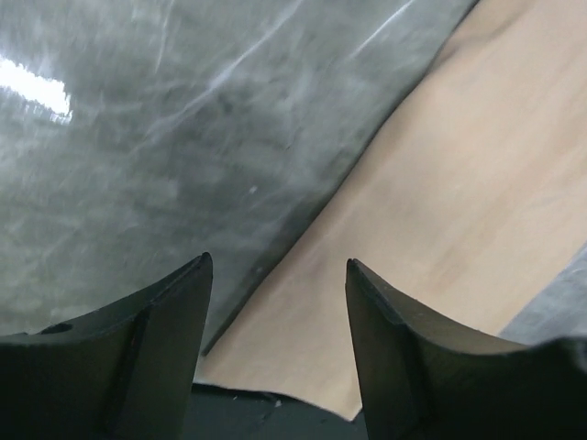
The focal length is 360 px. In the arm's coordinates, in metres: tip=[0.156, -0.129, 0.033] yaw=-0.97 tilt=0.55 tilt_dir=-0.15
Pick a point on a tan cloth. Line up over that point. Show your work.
Tan cloth: pixel (461, 205)
Going straight down, the gripper lands at: (257, 232)
Gap right in the image ≈ 0.126 m
Gap up in the image ≈ -0.006 m (measured parallel to the ground, though from here the point appears above the landing spot)
Image right, in the arm's axes = (cos(yaw), sin(yaw)) = (cos(-0.97), sin(-0.97)) = (0.565, -0.825)
Image up, in the arm's axes = (-sin(yaw), cos(yaw)) = (0.825, 0.565)
Move = gap right × image right + gap up × image up = 0.126 × (0.565, -0.825) + (-0.006) × (0.825, 0.565) = (0.066, -0.107) m
New position = tip + move = (0.156, -0.129) + (0.066, -0.107) = (0.222, -0.236) m
Length of the move = √(0.066² + (-0.107)²) = 0.126 m
Lined up already (within 0.02 m)? 0.126 ≥ 0.02, so no
